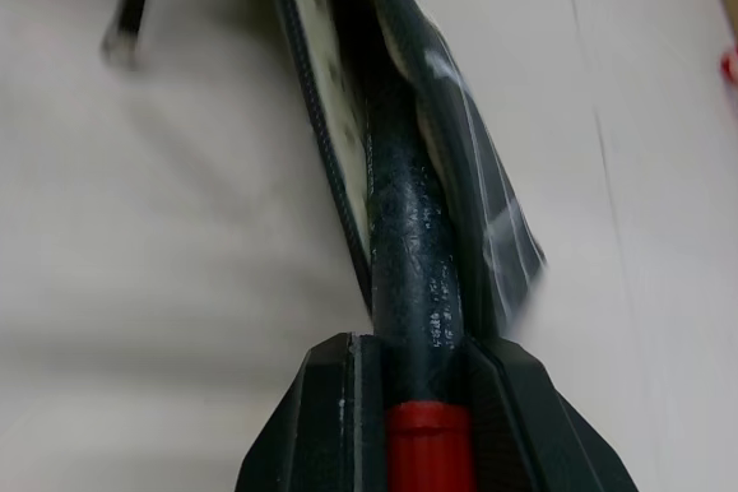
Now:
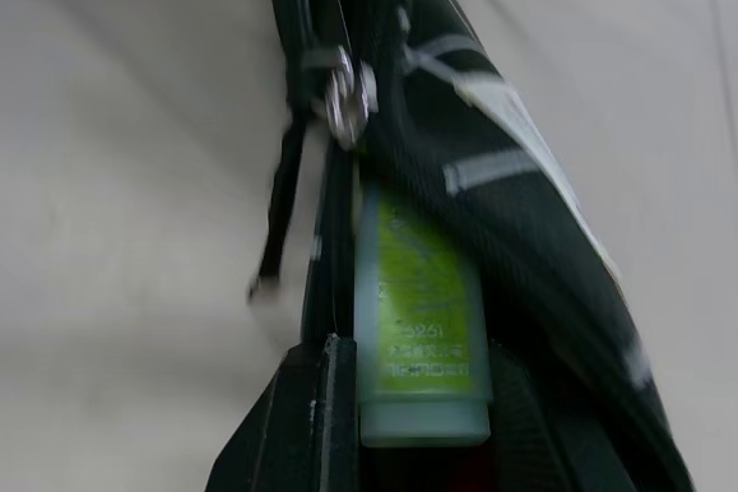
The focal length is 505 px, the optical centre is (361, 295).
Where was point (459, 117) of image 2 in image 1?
moved
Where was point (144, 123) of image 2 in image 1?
out of view
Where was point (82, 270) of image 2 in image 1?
out of view
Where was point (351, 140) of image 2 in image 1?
moved
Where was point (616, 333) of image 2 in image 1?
on the gripper
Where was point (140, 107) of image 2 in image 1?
out of view
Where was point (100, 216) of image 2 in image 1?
out of view
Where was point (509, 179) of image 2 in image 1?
moved
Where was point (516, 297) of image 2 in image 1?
on the gripper
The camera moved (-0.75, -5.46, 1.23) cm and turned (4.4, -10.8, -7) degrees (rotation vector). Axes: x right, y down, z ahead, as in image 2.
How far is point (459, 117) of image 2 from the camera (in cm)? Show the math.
Same point in image 1: it moved, so can't triangulate
Estimated depth ≈ 9.0 cm
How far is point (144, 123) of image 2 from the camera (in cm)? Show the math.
Same point in image 1: out of view, so can't triangulate
Estimated depth ≈ 14.5 cm
